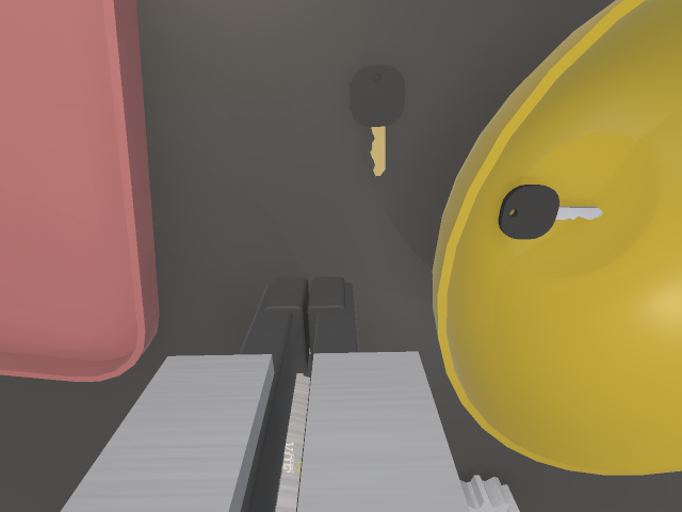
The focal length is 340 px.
(1) how far do the fingers have to go forward to get to the key @ (536, 211)
[cm] Reply in plain English.
Solution: About 7.4cm along the axis.
(2) What's the hand-relative offset to the gear in cm? Reply in plain English.
Solution: Move 12.4cm right, 21.7cm down and 7.4cm forward.
(3) Tell me how much farther the gripper must advance to line up with the bowl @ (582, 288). [cm] Reply in plain English.
Solution: 7.8cm more.
(4) How should I move, left or right, to get my gripper in line with the key @ (536, 211)? Reply in plain English.
Solution: right
(5) From the tips of the fingers, how far is it to the point at (193, 174) in cm? Reply in plain English.
Solution: The gap is 10.6cm.
(6) Tool tip moves 20cm along its heading. Still short of the point at (419, 313) afterwards?
Solution: No
(7) how to center the jaws on the point at (58, 453)? left or right, up or down, how much
[cm] Reply in plain English.
Solution: Just 19.7cm left and 17.4cm down.
(8) you need to point at the key @ (536, 211) - up or down in your camera picture? Reply in plain English.
Solution: Up, in the image.
